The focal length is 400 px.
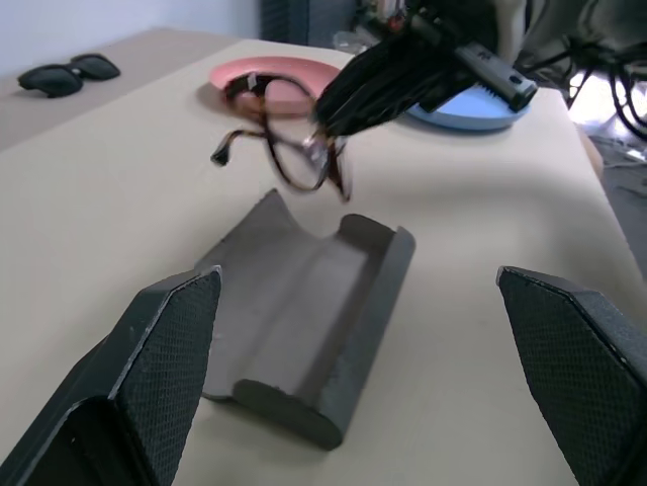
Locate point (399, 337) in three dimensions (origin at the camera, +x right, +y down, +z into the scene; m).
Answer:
(0.047, 0.057, 0.245)

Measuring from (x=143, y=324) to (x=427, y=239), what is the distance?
278 mm

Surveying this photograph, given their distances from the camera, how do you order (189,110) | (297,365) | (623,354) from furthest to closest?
1. (189,110)
2. (297,365)
3. (623,354)

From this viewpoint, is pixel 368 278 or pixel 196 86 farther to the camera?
pixel 196 86

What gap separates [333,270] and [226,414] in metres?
0.123

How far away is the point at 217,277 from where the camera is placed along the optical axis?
0.329 feet

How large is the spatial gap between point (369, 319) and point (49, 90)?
0.547 m

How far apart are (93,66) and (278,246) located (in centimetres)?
48.5

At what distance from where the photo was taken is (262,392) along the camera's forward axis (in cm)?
17.9

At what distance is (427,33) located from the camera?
20.1 centimetres

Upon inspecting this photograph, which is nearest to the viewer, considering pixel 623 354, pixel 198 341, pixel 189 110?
pixel 623 354

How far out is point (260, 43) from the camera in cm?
79.5

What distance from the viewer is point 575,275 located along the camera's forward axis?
0.299m

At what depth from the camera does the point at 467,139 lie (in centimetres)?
48.1

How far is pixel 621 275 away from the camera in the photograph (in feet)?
0.997

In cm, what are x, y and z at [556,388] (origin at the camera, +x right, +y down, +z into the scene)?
(4.6, 2.8, 7.7)

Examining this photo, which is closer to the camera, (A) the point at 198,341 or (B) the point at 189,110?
(A) the point at 198,341

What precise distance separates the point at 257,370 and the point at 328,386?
5.6 centimetres

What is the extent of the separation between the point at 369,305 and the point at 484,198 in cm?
21.3

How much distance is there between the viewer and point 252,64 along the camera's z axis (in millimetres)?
622

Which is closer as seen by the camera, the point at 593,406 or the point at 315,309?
the point at 593,406

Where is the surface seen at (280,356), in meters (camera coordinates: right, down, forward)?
(-0.025, 0.064, 0.230)

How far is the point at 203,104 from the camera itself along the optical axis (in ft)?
1.707
